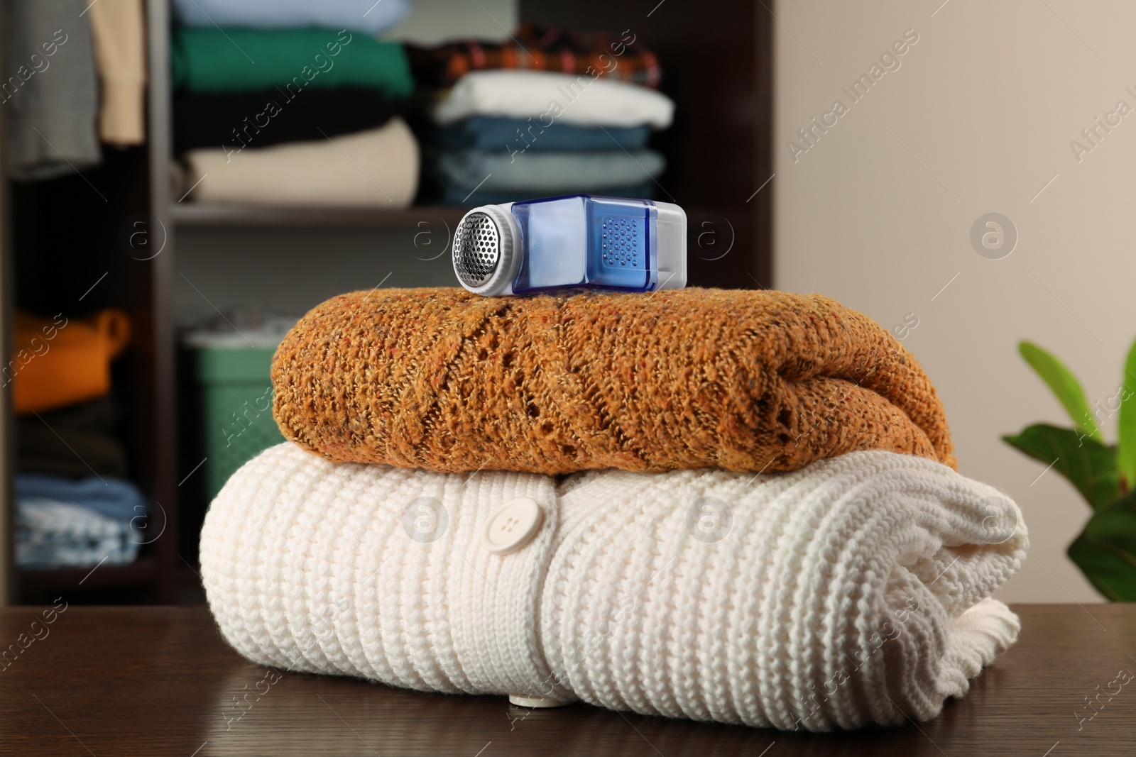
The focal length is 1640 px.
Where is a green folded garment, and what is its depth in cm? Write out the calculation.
Location: (287, 60)
Edge pixels: (173, 56), (409, 67)
Size in the image = √((409 − 173)² + (67 − 56)²) = 236 px
Actual size ≈ 28.0 cm
Distance from the camera = focal length × actual size / size in the image = 1640 × 28.0 / 236 = 194.6 cm
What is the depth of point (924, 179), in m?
2.178
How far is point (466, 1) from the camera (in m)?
2.250
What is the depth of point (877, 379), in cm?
120.5
